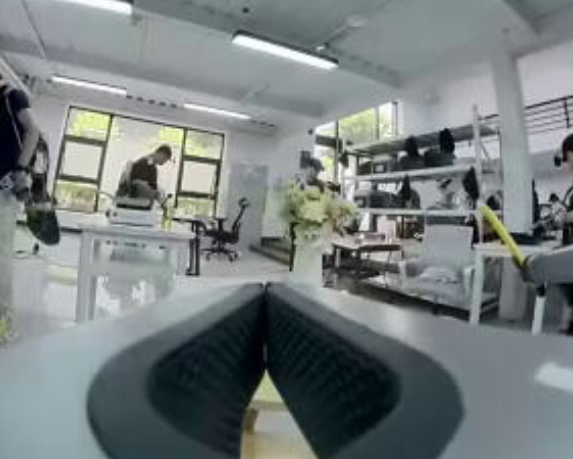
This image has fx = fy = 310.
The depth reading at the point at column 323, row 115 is 5.37 m.
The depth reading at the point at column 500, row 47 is 2.72 m.
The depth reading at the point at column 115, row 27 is 2.96 m.
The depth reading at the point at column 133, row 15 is 2.69 m.
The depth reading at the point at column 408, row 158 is 3.53 m.
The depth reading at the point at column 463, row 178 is 2.90 m.
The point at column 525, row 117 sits 2.81 m from the camera.
